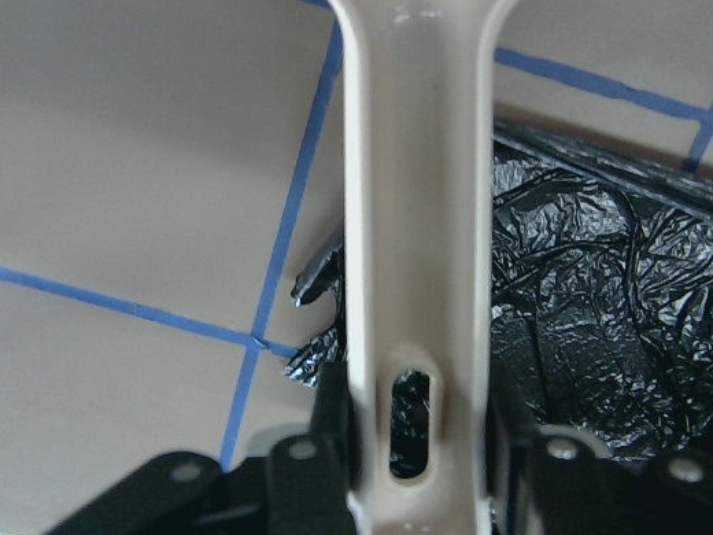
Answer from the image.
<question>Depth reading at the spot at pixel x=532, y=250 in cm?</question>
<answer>40.8 cm</answer>
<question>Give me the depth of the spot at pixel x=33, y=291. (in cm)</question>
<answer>43.1 cm</answer>
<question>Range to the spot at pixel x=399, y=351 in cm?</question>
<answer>15.1 cm</answer>
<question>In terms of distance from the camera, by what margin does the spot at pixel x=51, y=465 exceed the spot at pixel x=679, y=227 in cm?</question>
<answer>7.1 cm</answer>
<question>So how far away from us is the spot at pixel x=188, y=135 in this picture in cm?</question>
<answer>39.6 cm</answer>
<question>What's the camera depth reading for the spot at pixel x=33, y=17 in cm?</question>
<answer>37.6 cm</answer>
